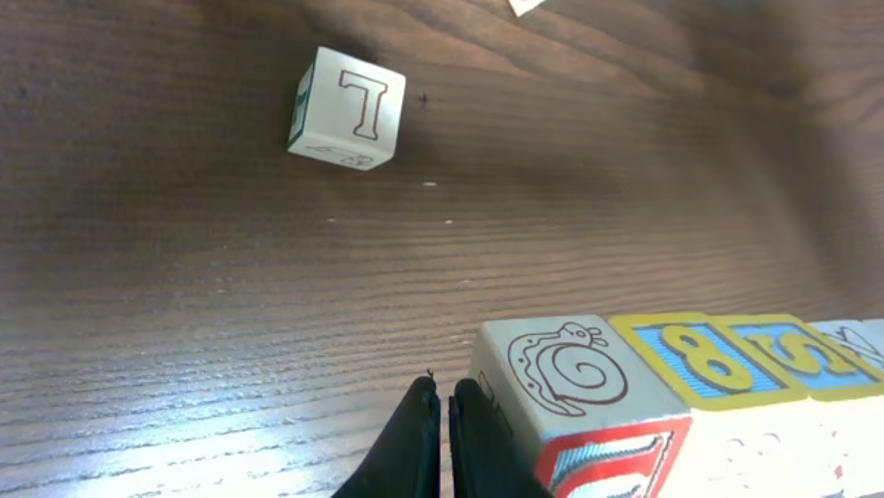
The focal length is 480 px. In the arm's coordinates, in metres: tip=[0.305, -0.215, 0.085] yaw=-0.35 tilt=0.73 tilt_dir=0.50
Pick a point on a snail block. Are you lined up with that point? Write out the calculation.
Snail block: pixel (569, 373)
Spot straight below the gripper: (442, 403)
Error right in the picture ≈ 0.012 m
Error up in the picture ≈ 0.010 m
Picture right, in the arm's axes = (cos(yaw), sin(yaw)) = (cos(-0.35), sin(-0.35)) = (0.939, -0.343)
Picture up, in the arm's axes = (-sin(yaw), cos(yaw)) = (0.343, 0.939)
Move = error right * picture right + error up * picture up = 0.012 * (0.939, -0.343) + 0.010 * (0.343, 0.939) = (0.015, 0.005) m
New position = tip + move = (0.305, -0.215) + (0.015, 0.005) = (0.320, -0.210) m
Distance to move = sqrt(0.015^2 + 0.005^2) = 0.016 m
Lined up (within 0.02 m)? 0.016 < 0.02, so yes
